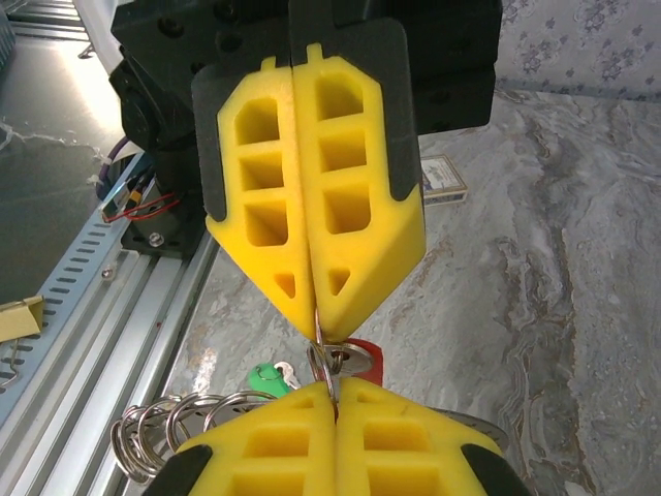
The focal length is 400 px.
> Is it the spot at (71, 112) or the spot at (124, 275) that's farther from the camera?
the spot at (71, 112)
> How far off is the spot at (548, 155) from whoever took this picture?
49.0 cm
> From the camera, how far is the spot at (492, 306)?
35.1 cm
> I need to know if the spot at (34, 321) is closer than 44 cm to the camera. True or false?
true
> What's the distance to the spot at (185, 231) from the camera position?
38.2 cm
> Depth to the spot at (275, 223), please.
9.9 cm
